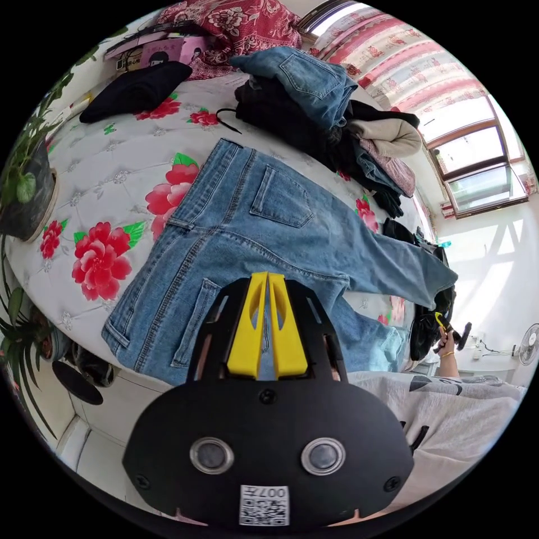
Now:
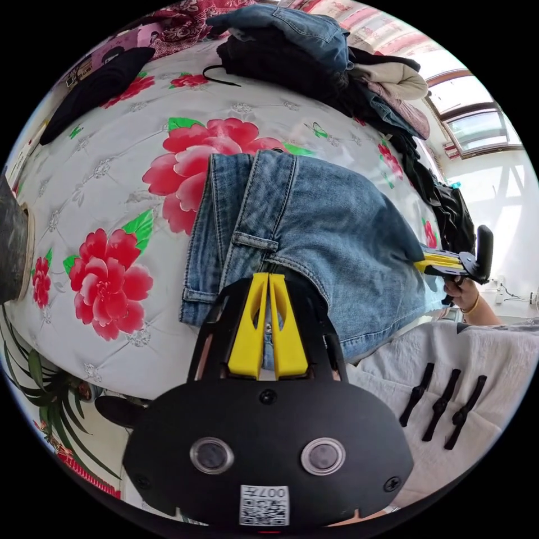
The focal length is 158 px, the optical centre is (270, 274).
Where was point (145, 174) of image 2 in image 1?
[148, 195]
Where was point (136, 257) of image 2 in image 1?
[125, 250]
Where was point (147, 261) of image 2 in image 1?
[132, 256]
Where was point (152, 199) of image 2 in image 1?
[147, 214]
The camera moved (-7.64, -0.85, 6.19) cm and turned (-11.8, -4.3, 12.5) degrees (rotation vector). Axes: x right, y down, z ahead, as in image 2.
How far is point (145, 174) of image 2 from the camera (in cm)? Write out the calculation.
Match in image 1: (148, 195)
Lens distortion: too large to triangulate
Depth: about 13.7 cm
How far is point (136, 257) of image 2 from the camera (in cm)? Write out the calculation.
Match in image 1: (125, 250)
Lens distortion: too large to triangulate
Depth: about 13.8 cm
